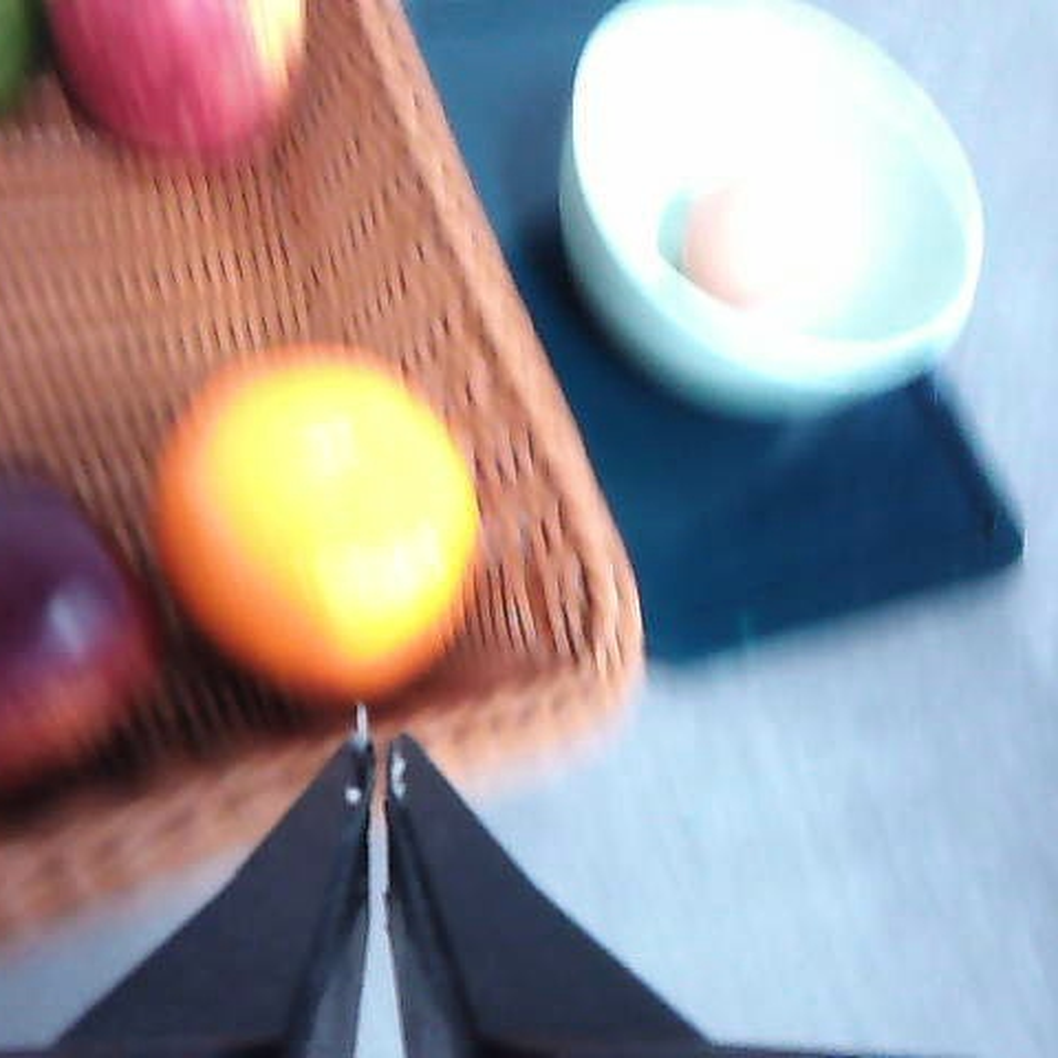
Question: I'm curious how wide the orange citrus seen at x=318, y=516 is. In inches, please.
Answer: 3.0 in

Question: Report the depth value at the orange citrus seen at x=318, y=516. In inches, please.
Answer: Roughly 8.6 in.

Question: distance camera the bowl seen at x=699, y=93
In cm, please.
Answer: Approximately 35.5 cm.

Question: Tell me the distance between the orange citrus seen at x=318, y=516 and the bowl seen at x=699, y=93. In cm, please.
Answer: Approximately 23.9 cm.

